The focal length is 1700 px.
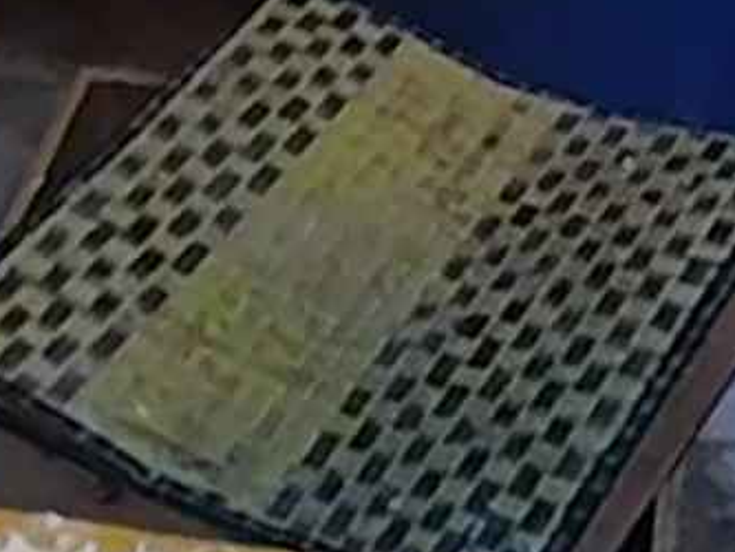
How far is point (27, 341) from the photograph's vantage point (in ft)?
3.898

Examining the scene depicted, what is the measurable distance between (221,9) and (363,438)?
119.6 centimetres

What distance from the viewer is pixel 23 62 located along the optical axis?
7.777 feet

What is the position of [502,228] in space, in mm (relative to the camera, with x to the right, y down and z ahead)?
(101, -36, 1279)

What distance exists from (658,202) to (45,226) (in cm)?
44.9

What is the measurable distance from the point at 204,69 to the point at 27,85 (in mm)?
1072

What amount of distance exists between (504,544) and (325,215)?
0.344m

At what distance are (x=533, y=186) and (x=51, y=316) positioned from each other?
375 millimetres

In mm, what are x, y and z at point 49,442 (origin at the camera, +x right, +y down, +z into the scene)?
(-214, 113, 1160)

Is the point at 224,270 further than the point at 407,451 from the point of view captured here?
Yes

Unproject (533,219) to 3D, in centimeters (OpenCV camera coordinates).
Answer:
(12.5, -4.2, 128.2)

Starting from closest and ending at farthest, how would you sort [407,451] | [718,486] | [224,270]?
[407,451]
[224,270]
[718,486]

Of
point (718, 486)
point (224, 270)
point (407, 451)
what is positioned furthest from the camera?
point (718, 486)

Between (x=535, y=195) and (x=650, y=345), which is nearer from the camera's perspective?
(x=650, y=345)

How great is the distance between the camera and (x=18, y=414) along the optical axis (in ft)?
3.817

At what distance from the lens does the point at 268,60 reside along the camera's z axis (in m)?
1.374

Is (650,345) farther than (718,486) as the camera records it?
No

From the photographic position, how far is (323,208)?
50.86 inches

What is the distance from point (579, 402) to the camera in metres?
1.125

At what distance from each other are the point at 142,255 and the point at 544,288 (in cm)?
29.2

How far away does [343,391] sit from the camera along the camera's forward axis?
117.5 centimetres

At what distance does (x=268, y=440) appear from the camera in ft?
3.787

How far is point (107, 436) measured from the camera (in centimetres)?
115.4
